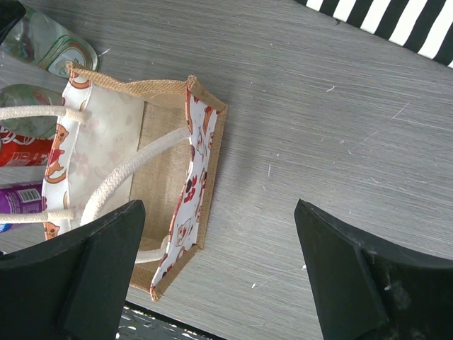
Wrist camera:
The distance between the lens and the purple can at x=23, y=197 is 0.379 m.
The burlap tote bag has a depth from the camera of 0.208 m.
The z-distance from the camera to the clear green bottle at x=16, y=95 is 0.318 m.
